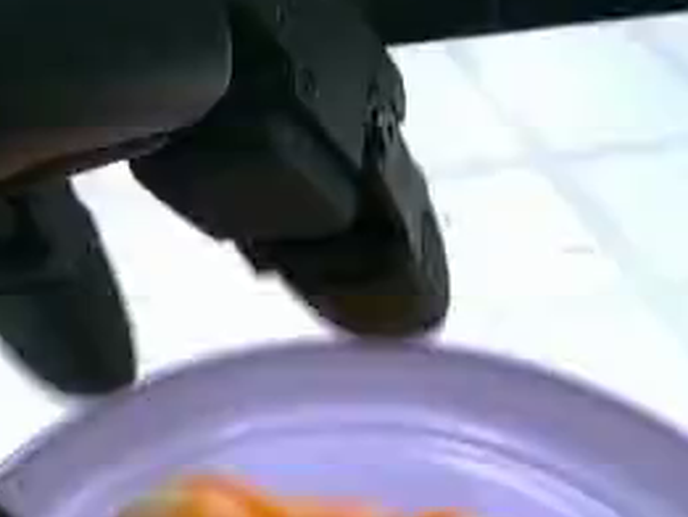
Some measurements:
1. Depth reading at point column 175, row 288? No need to be exact. Write numbers in words.
Thirty-five centimetres
2. What distance separates point column 488, row 106 from point column 275, row 375? No need to be exact. Write numbers in words.
Twenty-three centimetres
3. Which of point column 568, row 331 or point column 541, row 127 is the shorter distance from the camera?
Point column 568, row 331
4. Given 110 centimetres, is point column 488, row 106 nearer the camera than that?
Yes
5. Which would the camera see as farther away: point column 594, row 106 or point column 662, row 230?
Point column 594, row 106
